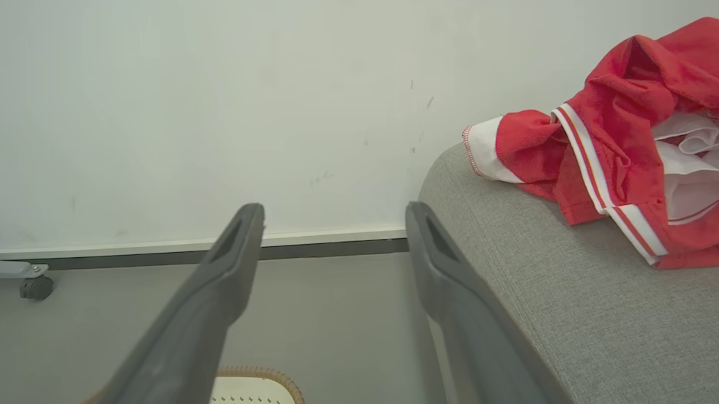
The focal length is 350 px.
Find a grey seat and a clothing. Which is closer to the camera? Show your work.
Grey seat: at (676, 348), depth ≈ 20.9 cm
Clothing: at (673, 151), depth ≈ 26.1 cm
Depths: 20.9 < 26.1
Answer: grey seat
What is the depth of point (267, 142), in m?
0.688
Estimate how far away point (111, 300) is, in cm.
77.4
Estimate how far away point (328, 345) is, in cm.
63.5
